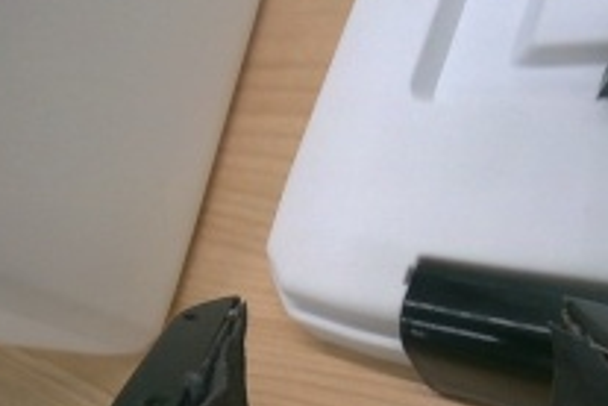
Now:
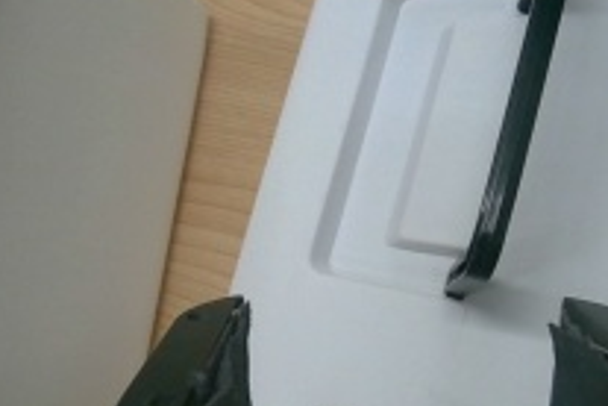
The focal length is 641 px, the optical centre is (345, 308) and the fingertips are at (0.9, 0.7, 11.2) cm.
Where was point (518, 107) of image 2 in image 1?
out of view
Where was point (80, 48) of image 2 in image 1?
out of view
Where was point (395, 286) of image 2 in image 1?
[529, 98]
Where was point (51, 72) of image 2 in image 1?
out of view
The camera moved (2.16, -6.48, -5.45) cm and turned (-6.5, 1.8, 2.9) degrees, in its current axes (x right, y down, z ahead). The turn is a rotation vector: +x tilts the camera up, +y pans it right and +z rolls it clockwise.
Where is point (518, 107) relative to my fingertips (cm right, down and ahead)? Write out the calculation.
Same point in image 1: out of view, so can't triangulate
Depth ≈ 15.7 cm
Right of the camera = (x - centre x) × depth / focal length = (518 - 345) × 15.7 / 641 = 4.2 cm
Down from the camera = (y - centre y) × depth / focal length = (107 - 308) × 15.7 / 641 = -4.9 cm
Offset = (right, down, depth) - fingertips = (4.2, -4.9, 15.7) - (0.9, 0.7, 11.2) = (3.3, -5.6, 4.5) cm
Between the fingers? no
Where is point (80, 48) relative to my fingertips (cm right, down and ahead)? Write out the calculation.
Same point in image 1: out of view, so can't triangulate
Depth ≈ 24.3 cm
Right of the camera = (x - centre x) × depth / focal length = (80 - 345) × 24.3 / 641 = -10.0 cm
Down from the camera = (y - centre y) × depth / focal length = (48 - 308) × 24.3 / 641 = -9.9 cm
Offset = (right, down, depth) - fingertips = (-10.0, -9.9, 24.3) - (0.9, 0.7, 11.2) = (-10.9, -10.6, 13.1) cm
Between the fingers? no
